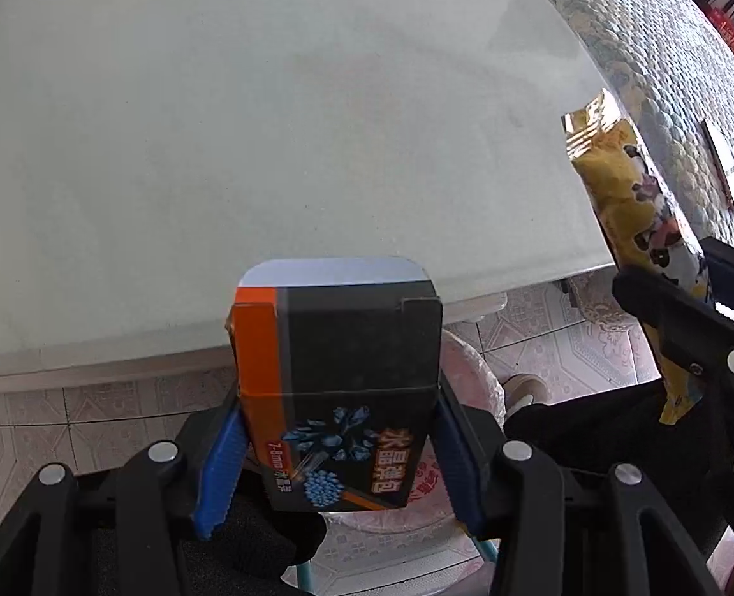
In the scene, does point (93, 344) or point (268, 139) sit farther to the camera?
point (268, 139)

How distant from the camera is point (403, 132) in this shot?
9.60 inches

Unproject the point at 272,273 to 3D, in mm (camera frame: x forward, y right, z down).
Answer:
(95, -23, -6)

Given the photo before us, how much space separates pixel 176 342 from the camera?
196mm

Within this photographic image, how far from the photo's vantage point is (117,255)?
197mm

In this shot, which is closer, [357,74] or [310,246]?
[310,246]

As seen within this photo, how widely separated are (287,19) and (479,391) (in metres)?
0.44

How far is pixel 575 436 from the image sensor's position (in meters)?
0.42

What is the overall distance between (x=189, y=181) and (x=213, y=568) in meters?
0.30

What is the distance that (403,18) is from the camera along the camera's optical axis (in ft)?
0.90

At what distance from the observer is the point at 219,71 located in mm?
235

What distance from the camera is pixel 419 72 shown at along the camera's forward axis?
259 millimetres

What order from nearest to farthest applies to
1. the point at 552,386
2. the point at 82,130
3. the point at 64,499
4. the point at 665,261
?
the point at 64,499 < the point at 665,261 < the point at 82,130 < the point at 552,386

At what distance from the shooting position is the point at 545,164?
0.849ft

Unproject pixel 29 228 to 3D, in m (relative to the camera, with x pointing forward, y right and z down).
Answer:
(0.189, -0.227, -0.044)

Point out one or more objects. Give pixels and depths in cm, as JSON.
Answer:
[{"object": "worktop", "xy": [154, 136], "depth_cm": 21.6}, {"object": "box", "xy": [338, 391], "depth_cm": 9.4}]

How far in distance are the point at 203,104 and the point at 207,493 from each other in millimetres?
247

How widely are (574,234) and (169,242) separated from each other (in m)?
0.27
